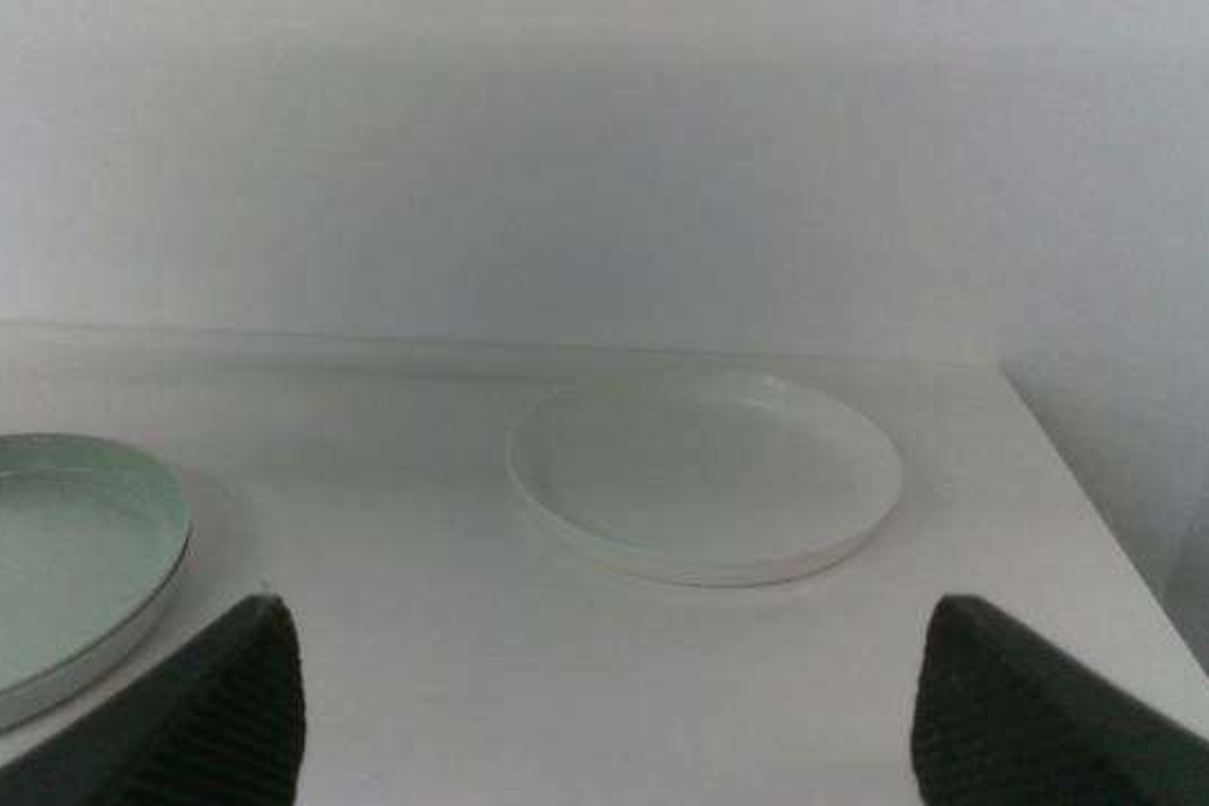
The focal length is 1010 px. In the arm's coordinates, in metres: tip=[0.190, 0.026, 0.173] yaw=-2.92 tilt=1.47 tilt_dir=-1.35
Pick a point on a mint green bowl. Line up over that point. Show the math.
Mint green bowl: at (16, 533)
Where the gripper would land: below the image
Error right in the image ≈ -0.236 m
Error up in the image ≈ 0.278 m
Image right, in the arm's axes = (cos(yaw), sin(yaw)) = (cos(-2.92), sin(-2.92)) = (-0.976, -0.220)
Image up, in the arm's axes = (-sin(yaw), cos(yaw)) = (0.220, -0.976)
Move = error right × image right + error up × image up = -0.236 × (-0.976, -0.220) + 0.278 × (0.220, -0.976) = (0.291, -0.219) m
New position = tip + move = (0.190, 0.026) + (0.291, -0.219) = (0.481, -0.193) m
Length of the move = √(0.291² + (-0.219)²) = 0.364 m
Lined up to begin with (within 0.02 m)? 0.364 ≥ 0.02, so no
